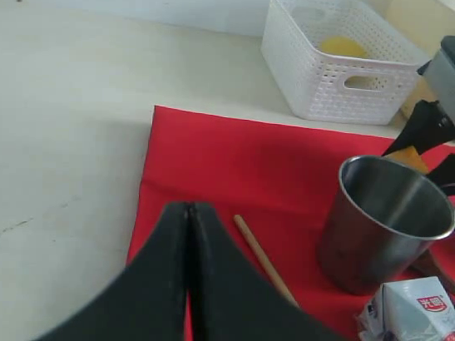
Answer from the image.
### If this photo were rotated 180 degrees, would the cup end up left of centre?
Yes

### Would pushing the cup toward the gripper mean moving it leftward in the camera's view?
Yes

